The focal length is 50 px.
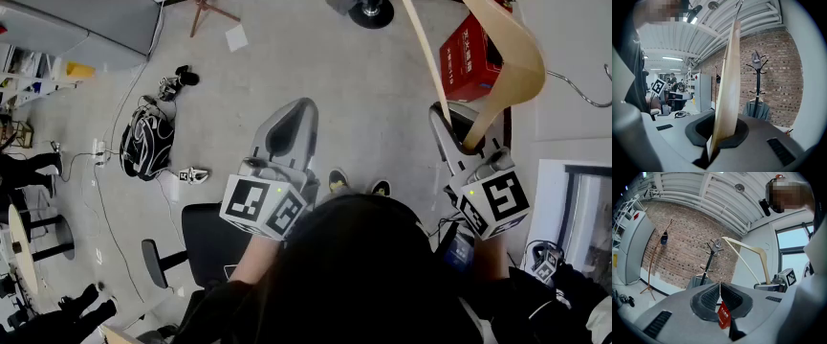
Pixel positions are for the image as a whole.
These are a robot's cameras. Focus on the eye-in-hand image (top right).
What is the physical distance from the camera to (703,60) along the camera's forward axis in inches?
112.69

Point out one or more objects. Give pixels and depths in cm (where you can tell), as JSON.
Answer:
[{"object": "black coat rack", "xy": [757, 84], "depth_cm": 71.0}, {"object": "hanger", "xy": [728, 84]}, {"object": "grey garment", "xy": [758, 111], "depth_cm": 72.4}]

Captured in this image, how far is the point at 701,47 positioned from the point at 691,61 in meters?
1.447

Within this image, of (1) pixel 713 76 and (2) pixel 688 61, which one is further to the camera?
(2) pixel 688 61

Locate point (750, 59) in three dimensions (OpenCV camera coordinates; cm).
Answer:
(74.3, -61.9, 101.0)

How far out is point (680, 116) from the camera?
100.8 centimetres

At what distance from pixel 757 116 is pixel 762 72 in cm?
88.8

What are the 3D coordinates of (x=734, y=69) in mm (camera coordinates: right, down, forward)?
(23, -23, 71)

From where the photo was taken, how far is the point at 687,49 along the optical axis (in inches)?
81.78

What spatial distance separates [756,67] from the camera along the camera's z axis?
604 mm

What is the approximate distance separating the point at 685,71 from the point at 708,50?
3.352 meters

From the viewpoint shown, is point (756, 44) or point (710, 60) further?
point (710, 60)

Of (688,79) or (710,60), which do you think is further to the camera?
(688,79)

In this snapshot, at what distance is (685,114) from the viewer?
1.098 meters

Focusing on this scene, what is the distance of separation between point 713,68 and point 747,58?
55.39 inches

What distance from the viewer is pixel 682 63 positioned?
367.7cm

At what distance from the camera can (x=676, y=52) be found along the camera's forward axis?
191.6 cm

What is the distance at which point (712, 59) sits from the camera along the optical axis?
2135mm
